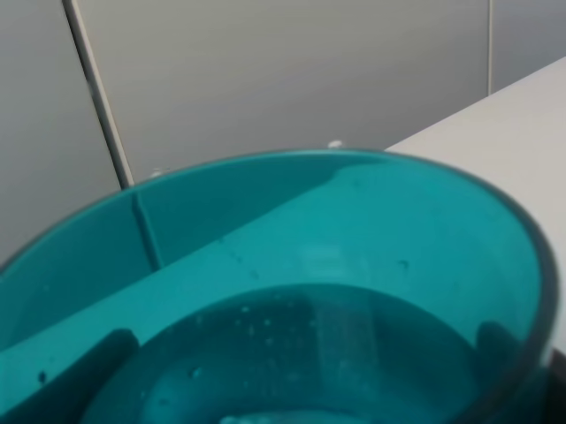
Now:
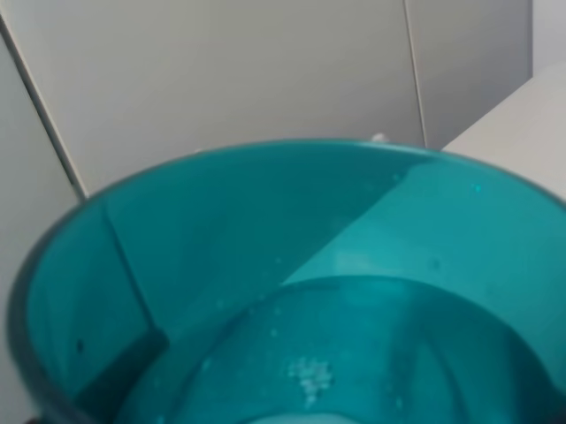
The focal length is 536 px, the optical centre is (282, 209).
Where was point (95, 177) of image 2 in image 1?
[99, 30]
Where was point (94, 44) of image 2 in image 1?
out of view
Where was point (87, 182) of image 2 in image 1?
[88, 33]
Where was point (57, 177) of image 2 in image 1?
[51, 16]
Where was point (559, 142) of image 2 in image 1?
out of view
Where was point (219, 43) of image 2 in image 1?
out of view
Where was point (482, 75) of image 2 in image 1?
[560, 18]
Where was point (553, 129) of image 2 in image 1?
out of view
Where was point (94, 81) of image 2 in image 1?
out of view
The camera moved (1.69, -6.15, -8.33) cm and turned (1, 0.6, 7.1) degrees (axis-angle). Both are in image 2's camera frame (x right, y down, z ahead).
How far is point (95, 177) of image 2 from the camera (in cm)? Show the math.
Match in image 1: (99, 30)
Lens distortion: small
Without the rotation = (99, 30) rotated by (-1, -0.6, -7.1) degrees = (74, 64)
Disparity in y = 64 - 177 = -113 px
Pixels from centre = 64 - 209 = -145 px
Depth = (focal length * move down - pixels from centre * move ahead) / disparity = (536 * (-6.15) - (-145) * (-8.33)) / (-113) = (-3296.4 - 1207.85) / (-113) = -4504.25 / (-113) = 39.9 cm
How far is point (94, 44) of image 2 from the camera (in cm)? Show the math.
Match in image 1: out of view, so can't triangulate
Depth by eye ≈ 36.5 cm
